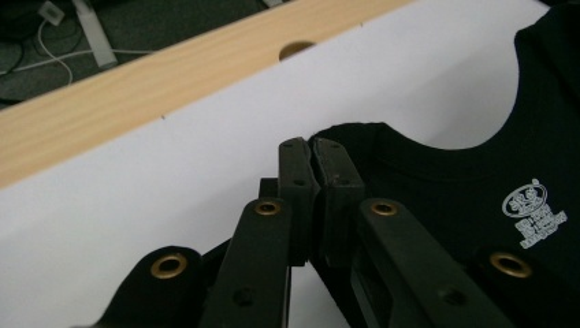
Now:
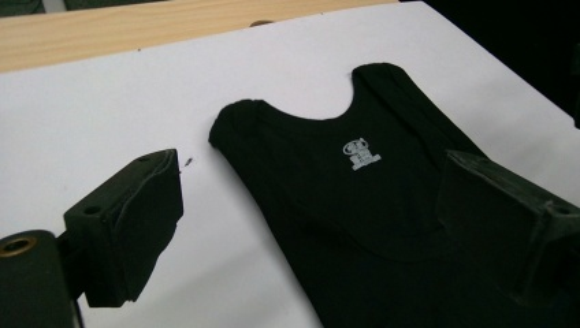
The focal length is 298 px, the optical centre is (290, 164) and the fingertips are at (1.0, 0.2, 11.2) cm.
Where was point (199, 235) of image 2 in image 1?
out of view
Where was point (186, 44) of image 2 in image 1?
[213, 100]
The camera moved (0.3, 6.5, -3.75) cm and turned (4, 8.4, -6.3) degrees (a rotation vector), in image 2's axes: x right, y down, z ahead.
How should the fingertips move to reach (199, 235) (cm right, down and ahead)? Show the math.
Match in image 1: out of view, so can't triangulate
Estimated depth: about 17.8 cm
Right of the camera = (x - centre x) * depth / focal length = (199 - 290) * 17.8 / 298 = -5.4 cm
Down from the camera = (y - centre y) * depth / focal length = (235 - 164) * 17.8 / 298 = 4.2 cm
From the fingertips = (right, down, depth) - fingertips = (-5.4, 4.2, 17.8) - (1.0, 0.2, 11.2) = (-6.4, 4.0, 6.6) cm
If I closed now, would that point be between the fingertips? no
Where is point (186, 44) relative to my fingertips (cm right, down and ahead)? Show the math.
Match in image 1: (213, 100)
Lens distortion: small
Without the rotation = (213, 100) rotated by (-4, -8.4, 6.3) degrees = (173, 108)
Disparity in y = 108 - 44 = 64 px
Pixels from centre = 108 - 164 = -56 px
Depth = (focal length * move down - pixels from centre * move ahead) / disparity = (298 * 6.5 - (-56) * (-3.75)) / 64 = (1937 - 210) / 64 = 1727 / 64 = 27.0 cm
Right of the camera = (x - centre x) * depth / focal length = (186 - 290) * 27.0 / 298 = -9.4 cm
Down from the camera = (y - centre y) * depth / focal length = (44 - 164) * 27.0 / 298 = -10.9 cm
From the fingertips = (right, down, depth) - fingertips = (-9.4, -10.9, 27.0) - (1.0, 0.2, 11.2) = (-10.4, -11.1, 15.8) cm
If I closed now, would that point be between the fingertips? no
